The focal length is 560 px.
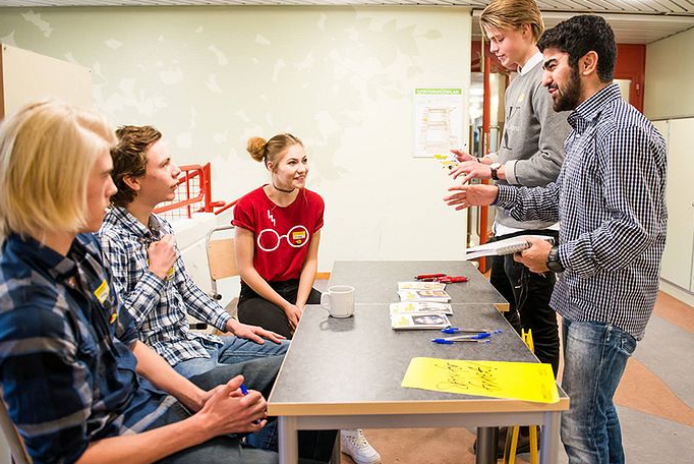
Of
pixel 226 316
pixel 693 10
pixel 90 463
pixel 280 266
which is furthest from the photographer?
pixel 693 10

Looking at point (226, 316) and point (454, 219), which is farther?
point (454, 219)

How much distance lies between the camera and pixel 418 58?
15.7ft

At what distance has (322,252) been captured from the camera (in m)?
5.06

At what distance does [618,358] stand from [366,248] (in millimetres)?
3630

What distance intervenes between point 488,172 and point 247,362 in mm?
1176

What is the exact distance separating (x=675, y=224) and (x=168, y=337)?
4689mm

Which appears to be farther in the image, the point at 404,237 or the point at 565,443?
the point at 404,237

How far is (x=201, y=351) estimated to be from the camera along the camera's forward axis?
174 cm

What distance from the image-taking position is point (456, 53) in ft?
15.6

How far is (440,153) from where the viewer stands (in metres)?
4.81

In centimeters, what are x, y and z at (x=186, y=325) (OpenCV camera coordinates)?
(-51, 29, 179)

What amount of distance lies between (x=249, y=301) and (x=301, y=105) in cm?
281

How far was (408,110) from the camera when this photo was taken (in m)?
4.85

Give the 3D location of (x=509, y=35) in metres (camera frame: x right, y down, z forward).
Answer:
(0.63, -0.76, 2.17)

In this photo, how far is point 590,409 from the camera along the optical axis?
59.6 inches

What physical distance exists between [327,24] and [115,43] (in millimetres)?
1812

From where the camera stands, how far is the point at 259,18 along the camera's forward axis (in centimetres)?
477

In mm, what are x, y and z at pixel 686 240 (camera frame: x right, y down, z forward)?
(2869, 73, 4707)

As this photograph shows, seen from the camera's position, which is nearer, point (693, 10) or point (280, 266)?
point (280, 266)

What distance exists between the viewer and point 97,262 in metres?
1.23

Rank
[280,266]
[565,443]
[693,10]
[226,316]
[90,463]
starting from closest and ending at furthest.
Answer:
[90,463], [565,443], [226,316], [280,266], [693,10]

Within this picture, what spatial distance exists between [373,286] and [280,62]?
3.25 m
